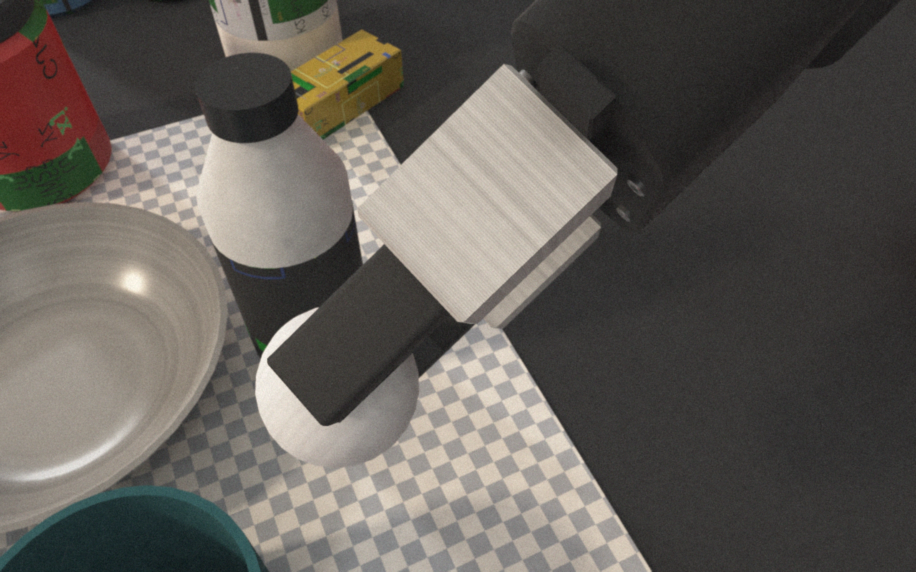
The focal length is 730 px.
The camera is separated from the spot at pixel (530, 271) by 153mm.
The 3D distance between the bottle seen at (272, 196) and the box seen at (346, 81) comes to 206mm.
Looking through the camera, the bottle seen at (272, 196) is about 244mm away.
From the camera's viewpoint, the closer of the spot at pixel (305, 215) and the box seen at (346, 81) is the spot at pixel (305, 215).
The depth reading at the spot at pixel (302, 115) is 418mm.
